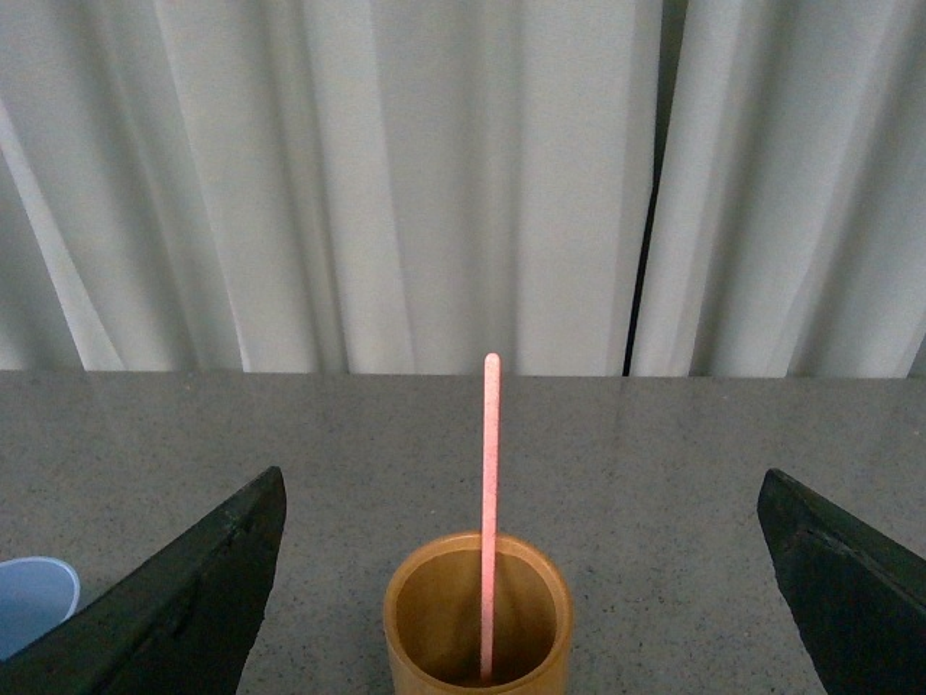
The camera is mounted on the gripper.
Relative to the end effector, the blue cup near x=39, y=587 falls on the left.
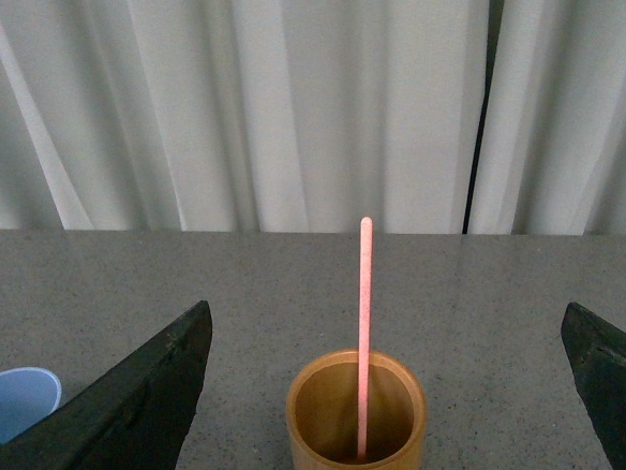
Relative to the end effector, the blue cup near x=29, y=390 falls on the left.
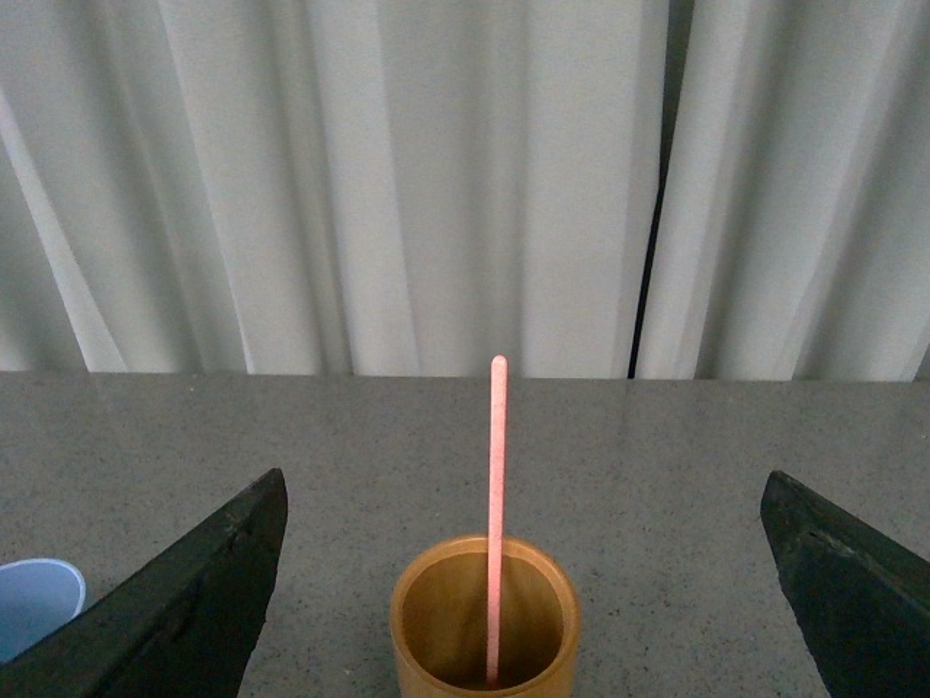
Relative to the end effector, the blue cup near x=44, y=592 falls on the left.
